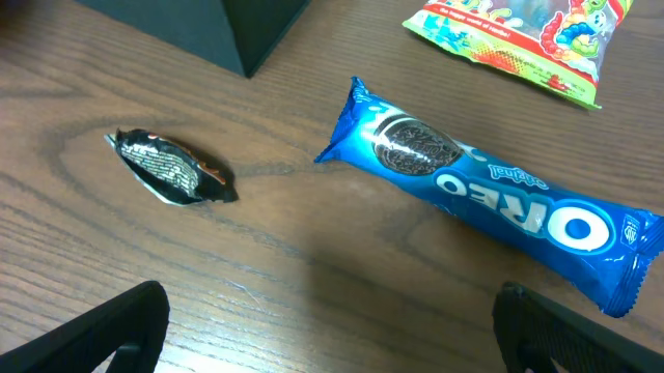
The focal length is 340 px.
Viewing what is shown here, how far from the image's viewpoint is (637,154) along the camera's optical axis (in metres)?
0.23

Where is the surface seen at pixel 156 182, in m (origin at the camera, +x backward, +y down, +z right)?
(-0.198, -0.001, -0.102)

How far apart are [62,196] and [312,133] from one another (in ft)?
0.54

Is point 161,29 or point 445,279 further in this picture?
point 161,29

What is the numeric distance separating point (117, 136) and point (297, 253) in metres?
0.13

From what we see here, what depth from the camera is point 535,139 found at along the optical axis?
0.23 metres

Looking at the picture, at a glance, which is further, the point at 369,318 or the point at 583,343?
the point at 369,318

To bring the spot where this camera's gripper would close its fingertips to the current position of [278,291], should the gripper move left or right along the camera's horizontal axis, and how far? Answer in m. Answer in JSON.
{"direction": "left", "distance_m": 0.029}

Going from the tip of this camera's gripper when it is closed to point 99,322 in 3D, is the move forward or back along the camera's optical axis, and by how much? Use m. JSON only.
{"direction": "back", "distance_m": 0.026}

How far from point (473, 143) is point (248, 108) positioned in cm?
15.7

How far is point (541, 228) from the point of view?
16.6 centimetres

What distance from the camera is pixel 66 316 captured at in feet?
0.61

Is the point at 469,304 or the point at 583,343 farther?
the point at 469,304

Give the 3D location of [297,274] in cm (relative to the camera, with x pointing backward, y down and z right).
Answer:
(-19.6, 5.2, -1.8)

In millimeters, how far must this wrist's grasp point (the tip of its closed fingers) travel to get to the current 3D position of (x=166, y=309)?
47

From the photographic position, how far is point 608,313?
16.7cm

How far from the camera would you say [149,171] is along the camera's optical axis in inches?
7.68

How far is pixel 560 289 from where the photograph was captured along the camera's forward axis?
0.19 metres

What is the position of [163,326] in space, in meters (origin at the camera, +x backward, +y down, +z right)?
(-0.094, 0.040, -0.047)

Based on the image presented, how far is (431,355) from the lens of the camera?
18.0cm

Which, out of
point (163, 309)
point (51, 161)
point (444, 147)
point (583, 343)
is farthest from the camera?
point (51, 161)

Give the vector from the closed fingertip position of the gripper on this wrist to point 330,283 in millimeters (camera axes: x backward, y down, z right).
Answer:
(-99, 22, 1)

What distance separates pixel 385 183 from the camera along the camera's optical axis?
0.711ft

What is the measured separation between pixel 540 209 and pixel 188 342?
196 millimetres

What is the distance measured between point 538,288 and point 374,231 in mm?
100

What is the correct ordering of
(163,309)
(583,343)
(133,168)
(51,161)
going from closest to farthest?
(583,343)
(163,309)
(133,168)
(51,161)

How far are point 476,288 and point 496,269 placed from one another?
0.02 meters
